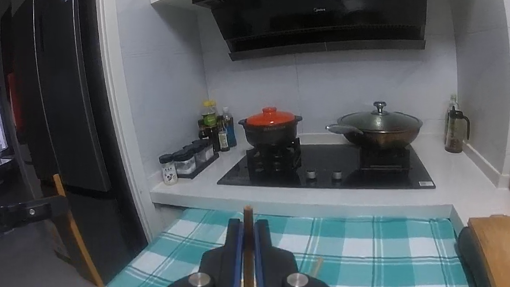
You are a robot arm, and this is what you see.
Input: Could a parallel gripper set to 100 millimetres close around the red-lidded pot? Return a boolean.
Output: False
